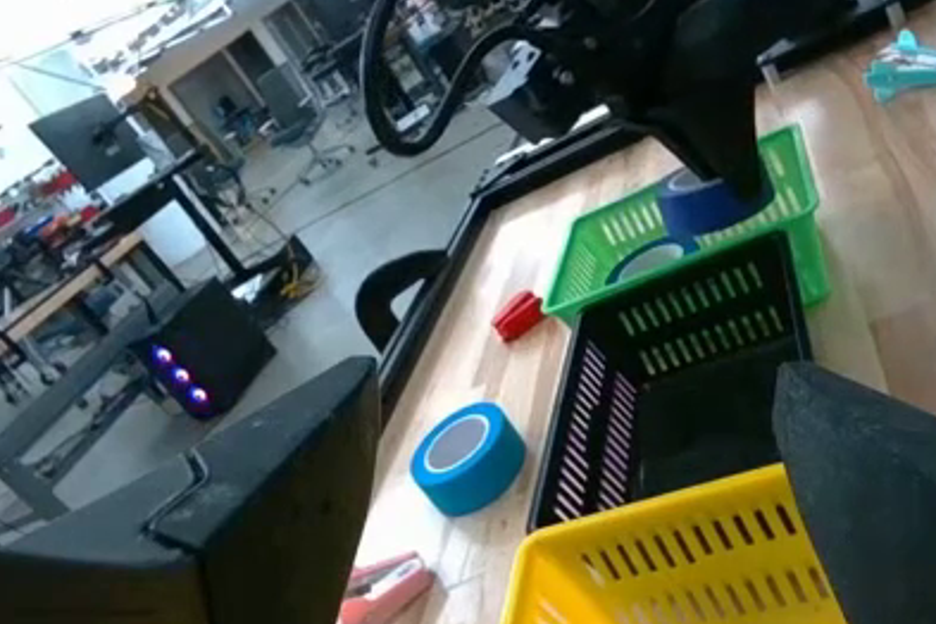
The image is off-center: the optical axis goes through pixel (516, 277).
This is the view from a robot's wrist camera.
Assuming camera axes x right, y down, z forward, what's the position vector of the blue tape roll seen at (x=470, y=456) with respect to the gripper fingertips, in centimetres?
-3.4, 7.6, 29.8
